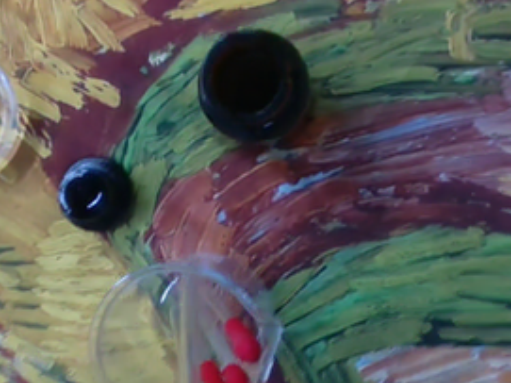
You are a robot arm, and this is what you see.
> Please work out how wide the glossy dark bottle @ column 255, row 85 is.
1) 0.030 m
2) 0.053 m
2
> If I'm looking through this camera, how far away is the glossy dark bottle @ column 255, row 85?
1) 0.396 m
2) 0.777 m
1
